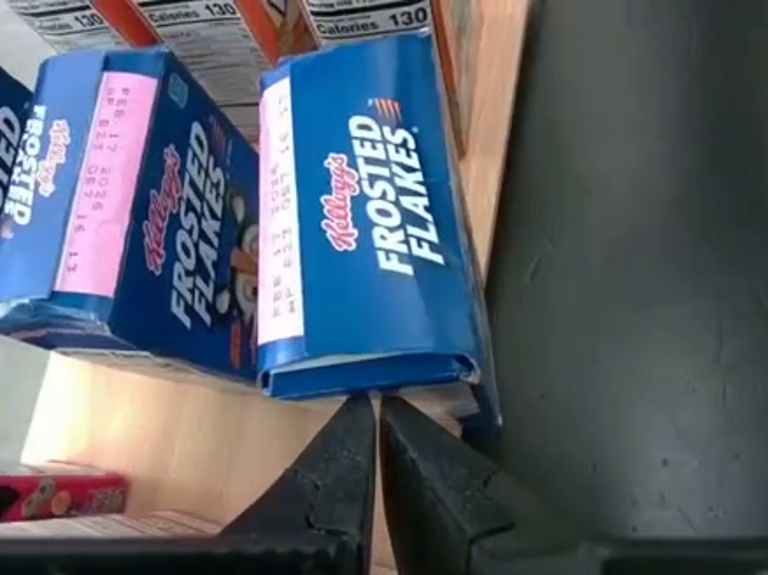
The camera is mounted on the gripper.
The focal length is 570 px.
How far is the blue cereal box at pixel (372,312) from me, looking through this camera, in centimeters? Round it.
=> 10 cm
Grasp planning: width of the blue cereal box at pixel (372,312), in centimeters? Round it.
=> 4 cm
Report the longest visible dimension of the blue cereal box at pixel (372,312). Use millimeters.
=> 68 mm
